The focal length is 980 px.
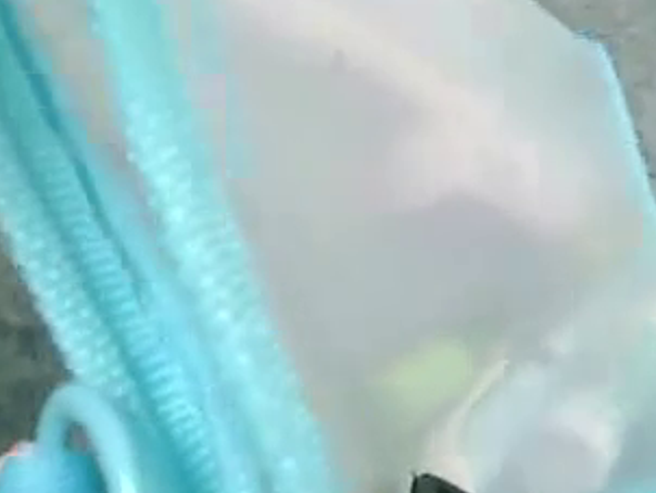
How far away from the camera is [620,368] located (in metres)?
0.244

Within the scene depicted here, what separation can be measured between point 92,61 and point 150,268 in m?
0.021

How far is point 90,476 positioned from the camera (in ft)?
0.332

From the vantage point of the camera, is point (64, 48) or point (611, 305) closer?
point (64, 48)

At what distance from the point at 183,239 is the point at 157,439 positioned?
0.82 inches

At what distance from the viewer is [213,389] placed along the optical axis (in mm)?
102

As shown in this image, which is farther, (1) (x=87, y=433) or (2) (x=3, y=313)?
(2) (x=3, y=313)

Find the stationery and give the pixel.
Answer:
[442,376]

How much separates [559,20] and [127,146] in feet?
0.774

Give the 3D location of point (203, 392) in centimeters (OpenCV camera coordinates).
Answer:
(-1.3, 1.5, 10.2)

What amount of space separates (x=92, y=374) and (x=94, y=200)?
18 mm

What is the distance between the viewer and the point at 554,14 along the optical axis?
1.026 feet

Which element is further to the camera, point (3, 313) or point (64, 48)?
point (3, 313)

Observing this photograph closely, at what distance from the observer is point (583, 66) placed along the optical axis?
0.306 m

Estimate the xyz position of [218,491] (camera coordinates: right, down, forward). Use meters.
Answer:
(-0.011, 0.025, 0.101)

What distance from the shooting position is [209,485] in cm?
10.1

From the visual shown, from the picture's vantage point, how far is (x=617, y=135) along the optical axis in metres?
0.299

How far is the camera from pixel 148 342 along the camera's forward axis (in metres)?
0.102
